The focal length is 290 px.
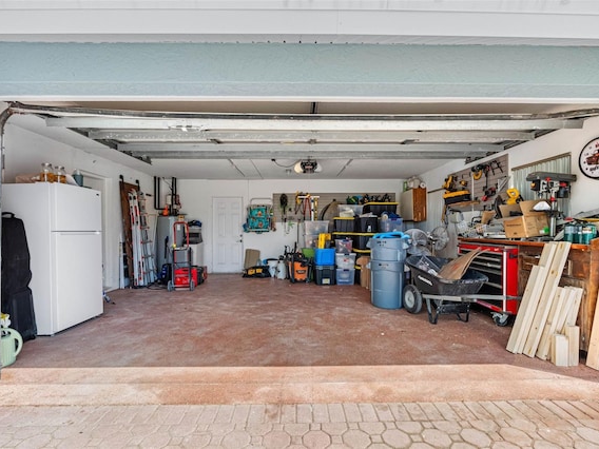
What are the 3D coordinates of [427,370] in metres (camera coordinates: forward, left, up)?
(2.57, -1.13, -1.29)

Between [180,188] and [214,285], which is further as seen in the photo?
[180,188]

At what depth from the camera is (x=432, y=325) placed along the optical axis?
3.77 meters

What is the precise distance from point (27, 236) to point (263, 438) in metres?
3.63

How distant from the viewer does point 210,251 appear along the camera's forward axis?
8294 mm

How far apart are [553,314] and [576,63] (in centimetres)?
220

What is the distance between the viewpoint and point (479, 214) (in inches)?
202

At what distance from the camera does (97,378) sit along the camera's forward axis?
2521 mm

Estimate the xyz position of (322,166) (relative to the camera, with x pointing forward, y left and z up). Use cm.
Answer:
(634, -49, 127)

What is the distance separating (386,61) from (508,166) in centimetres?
377

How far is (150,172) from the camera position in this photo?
7.01 meters

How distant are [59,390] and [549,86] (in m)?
4.38

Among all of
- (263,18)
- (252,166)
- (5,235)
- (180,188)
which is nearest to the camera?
(263,18)

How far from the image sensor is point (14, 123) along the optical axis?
12.0 feet

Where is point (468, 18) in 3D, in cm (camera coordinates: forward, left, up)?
(184, -107, 130)

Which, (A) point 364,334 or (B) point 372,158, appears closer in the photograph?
(A) point 364,334

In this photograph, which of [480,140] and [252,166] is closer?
[480,140]

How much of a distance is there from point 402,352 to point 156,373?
2.33 meters

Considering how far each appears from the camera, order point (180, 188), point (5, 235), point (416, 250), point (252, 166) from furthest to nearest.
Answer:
point (180, 188)
point (252, 166)
point (416, 250)
point (5, 235)

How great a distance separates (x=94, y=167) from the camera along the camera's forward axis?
5.28 meters

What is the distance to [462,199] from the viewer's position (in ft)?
18.1

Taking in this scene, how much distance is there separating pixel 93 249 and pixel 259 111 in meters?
3.03

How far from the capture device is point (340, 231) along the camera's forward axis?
22.7ft
